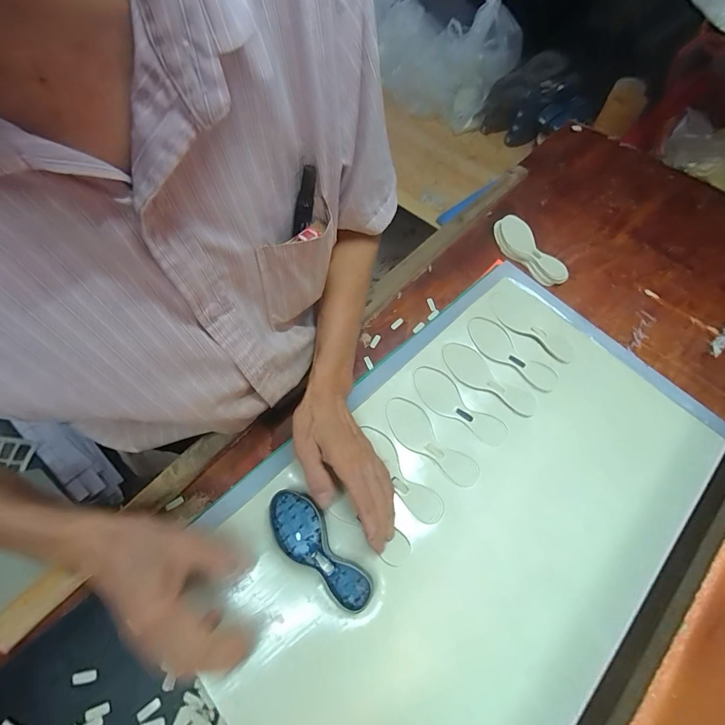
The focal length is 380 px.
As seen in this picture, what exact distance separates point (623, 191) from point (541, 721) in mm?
804

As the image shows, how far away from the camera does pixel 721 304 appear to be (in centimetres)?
57.5

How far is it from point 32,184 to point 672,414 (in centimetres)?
61.5

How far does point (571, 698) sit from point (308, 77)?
550 millimetres

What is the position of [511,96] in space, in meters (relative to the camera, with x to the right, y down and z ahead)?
(0.389, -0.697, 0.982)

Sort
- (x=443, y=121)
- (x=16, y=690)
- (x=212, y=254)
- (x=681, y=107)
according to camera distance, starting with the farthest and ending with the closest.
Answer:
(x=443, y=121) > (x=681, y=107) > (x=16, y=690) > (x=212, y=254)

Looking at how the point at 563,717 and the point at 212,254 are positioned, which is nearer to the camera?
the point at 212,254

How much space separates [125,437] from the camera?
0.38 m

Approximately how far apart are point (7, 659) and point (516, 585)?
54.3 centimetres

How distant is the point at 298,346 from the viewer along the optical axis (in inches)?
15.95

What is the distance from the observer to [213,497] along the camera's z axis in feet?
1.53

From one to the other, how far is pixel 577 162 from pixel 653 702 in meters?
0.81

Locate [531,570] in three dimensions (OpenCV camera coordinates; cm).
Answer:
(17.6, 21.7, 39.0)

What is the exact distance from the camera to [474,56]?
102.2 cm

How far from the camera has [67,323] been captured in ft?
0.70

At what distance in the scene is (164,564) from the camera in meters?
0.31

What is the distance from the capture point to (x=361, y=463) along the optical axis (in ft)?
1.24

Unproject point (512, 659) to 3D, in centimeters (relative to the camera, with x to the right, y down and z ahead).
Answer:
(14.3, 28.3, 35.8)

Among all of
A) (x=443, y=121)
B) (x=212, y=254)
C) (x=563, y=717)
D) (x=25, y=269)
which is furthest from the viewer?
(x=443, y=121)

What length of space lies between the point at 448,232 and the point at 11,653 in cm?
77.0

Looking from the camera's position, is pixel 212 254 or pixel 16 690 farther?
pixel 16 690

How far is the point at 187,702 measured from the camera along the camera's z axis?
0.38 metres

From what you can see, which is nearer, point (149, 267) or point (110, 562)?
point (149, 267)
